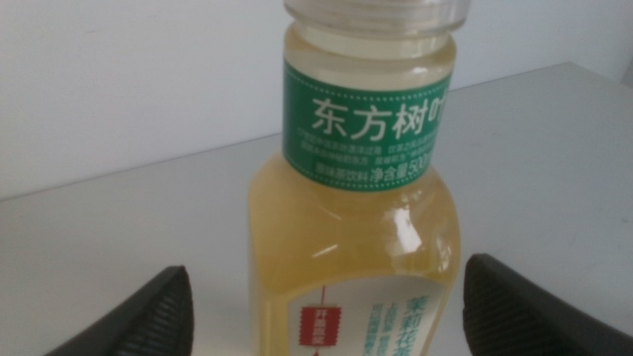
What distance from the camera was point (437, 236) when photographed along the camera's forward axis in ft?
1.026

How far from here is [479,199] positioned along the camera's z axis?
0.349 meters

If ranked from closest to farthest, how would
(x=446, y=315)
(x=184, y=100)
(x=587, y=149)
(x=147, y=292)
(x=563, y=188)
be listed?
(x=147, y=292) < (x=446, y=315) < (x=184, y=100) < (x=563, y=188) < (x=587, y=149)

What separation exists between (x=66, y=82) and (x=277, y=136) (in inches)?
6.68

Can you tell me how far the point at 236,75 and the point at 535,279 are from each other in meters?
0.254

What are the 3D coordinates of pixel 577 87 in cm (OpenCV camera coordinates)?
(30.4, -11.0, 53.4)

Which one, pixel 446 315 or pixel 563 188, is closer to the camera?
pixel 446 315

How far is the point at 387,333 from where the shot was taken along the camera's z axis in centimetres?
24.8

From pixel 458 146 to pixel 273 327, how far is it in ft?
0.822

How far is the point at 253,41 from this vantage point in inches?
13.18

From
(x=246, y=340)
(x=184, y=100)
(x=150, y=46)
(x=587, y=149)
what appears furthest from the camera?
(x=587, y=149)

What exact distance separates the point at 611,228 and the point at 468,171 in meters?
0.110

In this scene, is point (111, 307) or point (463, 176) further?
point (463, 176)

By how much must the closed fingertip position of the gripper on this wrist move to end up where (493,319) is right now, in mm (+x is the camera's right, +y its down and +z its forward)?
(35, 3, -17)

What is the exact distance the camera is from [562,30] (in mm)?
508

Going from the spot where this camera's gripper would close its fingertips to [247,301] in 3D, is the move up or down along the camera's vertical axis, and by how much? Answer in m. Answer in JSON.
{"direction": "down", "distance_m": 0.041}

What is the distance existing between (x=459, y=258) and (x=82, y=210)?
25.8cm

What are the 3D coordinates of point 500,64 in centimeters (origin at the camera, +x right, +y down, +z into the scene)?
(19.8, -12.7, 49.5)

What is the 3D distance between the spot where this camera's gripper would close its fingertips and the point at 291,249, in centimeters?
17.7

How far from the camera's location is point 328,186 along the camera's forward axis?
35.0 centimetres

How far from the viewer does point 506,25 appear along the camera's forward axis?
46.1 cm

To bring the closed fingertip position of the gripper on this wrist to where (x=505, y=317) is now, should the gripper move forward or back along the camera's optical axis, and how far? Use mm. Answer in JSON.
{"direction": "back", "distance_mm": 23}

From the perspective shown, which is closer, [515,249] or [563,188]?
[515,249]

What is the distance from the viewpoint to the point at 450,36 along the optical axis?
0.432 meters

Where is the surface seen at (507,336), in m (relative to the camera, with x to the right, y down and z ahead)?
(0.040, 0.033, 0.095)

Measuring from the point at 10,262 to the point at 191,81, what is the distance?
164mm

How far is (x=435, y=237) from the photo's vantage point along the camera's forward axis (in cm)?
31.2
